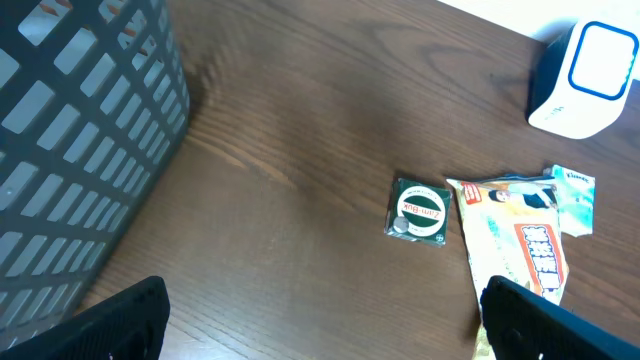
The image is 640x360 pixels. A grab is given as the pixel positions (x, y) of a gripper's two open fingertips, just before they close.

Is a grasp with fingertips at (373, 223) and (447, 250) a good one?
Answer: Yes

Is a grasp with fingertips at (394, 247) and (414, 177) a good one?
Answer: Yes

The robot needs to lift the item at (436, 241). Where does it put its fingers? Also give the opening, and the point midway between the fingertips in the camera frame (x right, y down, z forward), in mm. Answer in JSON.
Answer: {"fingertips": [[380, 199], [448, 231]], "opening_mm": 87, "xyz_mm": [106, 40, 376]}

